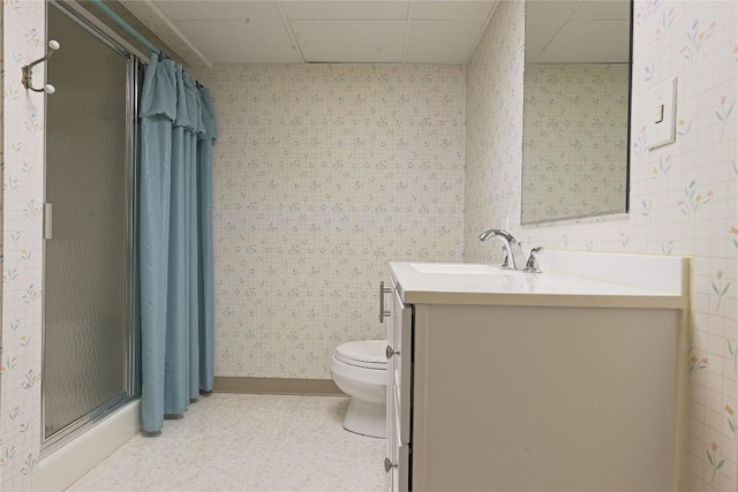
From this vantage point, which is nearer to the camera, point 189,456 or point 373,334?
point 189,456

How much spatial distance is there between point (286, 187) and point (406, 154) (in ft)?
2.59

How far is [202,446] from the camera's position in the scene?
2.21 meters

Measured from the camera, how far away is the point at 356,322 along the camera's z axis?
2973 millimetres

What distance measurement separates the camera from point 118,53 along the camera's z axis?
224cm

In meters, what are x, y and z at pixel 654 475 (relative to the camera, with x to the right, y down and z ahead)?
(0.48, 0.38, 0.79)

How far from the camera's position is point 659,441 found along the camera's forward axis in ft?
2.58

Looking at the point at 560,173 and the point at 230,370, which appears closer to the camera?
the point at 560,173

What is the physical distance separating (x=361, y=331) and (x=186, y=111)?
5.39ft

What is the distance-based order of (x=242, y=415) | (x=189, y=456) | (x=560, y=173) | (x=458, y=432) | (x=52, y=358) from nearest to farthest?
(x=458, y=432), (x=560, y=173), (x=52, y=358), (x=189, y=456), (x=242, y=415)

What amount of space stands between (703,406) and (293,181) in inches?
99.4

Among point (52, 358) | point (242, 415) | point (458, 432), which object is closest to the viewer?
point (458, 432)

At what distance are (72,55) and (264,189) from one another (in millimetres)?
1289

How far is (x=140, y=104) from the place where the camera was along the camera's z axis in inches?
93.9

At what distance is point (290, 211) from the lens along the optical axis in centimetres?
298

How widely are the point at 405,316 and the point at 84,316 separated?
1.76 m

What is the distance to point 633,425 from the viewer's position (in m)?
0.79

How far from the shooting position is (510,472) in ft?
2.56

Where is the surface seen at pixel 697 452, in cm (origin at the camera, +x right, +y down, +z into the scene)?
(56, 35, 79)

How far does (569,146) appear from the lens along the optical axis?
1377mm

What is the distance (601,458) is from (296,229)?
7.89ft

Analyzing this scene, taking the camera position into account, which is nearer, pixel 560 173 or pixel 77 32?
pixel 560 173

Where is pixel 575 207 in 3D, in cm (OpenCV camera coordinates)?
(59, -11, 133)
